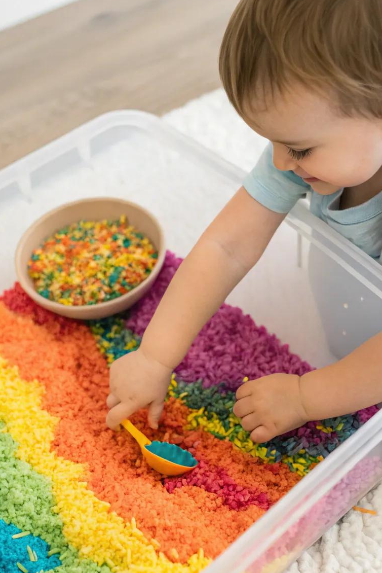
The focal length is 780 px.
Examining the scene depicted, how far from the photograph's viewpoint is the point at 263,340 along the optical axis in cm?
99

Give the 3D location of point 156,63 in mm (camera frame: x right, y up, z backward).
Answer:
(-69, 448, -1576)

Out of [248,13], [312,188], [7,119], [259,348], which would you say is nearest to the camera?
[248,13]

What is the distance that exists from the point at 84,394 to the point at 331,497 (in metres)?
0.32

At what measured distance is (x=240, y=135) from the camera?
1.34 m

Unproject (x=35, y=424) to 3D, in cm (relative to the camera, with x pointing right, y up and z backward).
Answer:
(-17, -15, -88)

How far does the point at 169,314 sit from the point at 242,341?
0.52 ft

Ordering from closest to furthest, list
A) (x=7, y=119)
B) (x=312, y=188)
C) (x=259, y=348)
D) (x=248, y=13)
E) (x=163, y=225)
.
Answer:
1. (x=248, y=13)
2. (x=312, y=188)
3. (x=259, y=348)
4. (x=163, y=225)
5. (x=7, y=119)

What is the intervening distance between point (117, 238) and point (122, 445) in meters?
0.33

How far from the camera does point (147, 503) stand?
2.56 feet

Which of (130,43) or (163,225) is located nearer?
(163,225)

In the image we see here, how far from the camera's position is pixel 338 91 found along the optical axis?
62cm

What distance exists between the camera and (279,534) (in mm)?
681

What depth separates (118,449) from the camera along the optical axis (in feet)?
2.83

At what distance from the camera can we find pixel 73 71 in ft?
5.16

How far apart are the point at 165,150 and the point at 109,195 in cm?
11

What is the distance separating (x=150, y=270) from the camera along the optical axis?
105cm

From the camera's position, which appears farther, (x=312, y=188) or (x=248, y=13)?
(x=312, y=188)

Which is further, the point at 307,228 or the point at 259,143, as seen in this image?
the point at 259,143

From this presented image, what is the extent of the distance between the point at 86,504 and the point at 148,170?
1.94 feet

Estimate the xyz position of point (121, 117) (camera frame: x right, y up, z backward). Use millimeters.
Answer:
(-99, 240, -1119)

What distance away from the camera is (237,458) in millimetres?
855

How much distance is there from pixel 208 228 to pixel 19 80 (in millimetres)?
829
